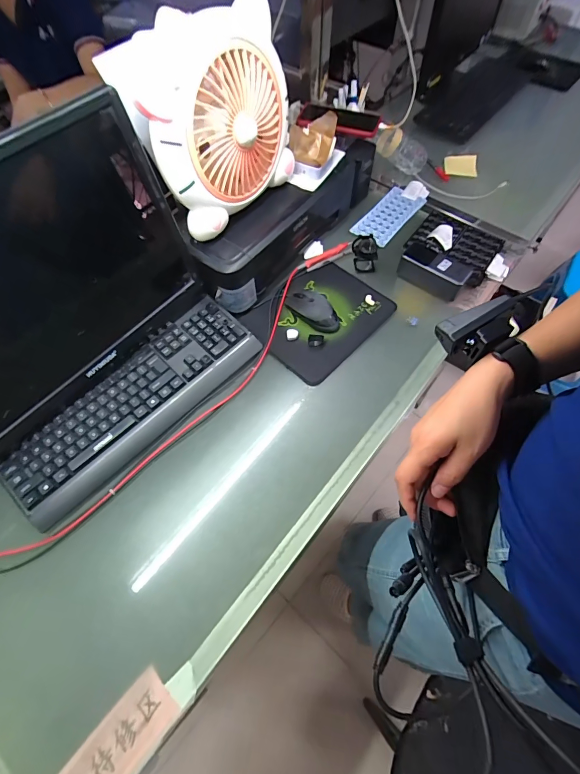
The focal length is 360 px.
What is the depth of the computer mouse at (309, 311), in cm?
68.2
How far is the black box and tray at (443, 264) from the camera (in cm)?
74.5
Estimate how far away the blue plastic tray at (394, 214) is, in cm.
83.1
